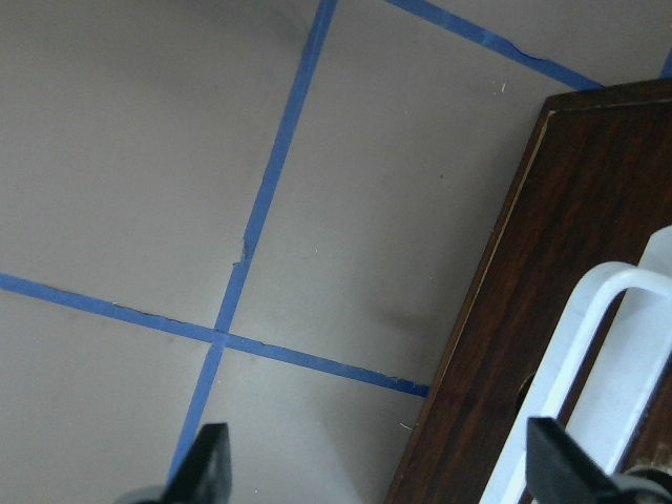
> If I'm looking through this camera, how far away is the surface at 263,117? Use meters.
The estimated depth of the surface at 263,117 from the camera is 0.305 m.
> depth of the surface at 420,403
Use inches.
The surface at 420,403 appears at a camera distance of 14.6 in.
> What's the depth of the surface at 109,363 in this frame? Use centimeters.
Relative to the camera, the surface at 109,363 sits at a depth of 32.3 cm.
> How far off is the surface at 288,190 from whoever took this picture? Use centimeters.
The camera is separated from the surface at 288,190 by 31.7 cm.
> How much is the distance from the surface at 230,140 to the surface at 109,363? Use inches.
The vector from the surface at 230,140 to the surface at 109,363 has a length of 6.6 in.
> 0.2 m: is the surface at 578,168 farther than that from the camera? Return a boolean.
true
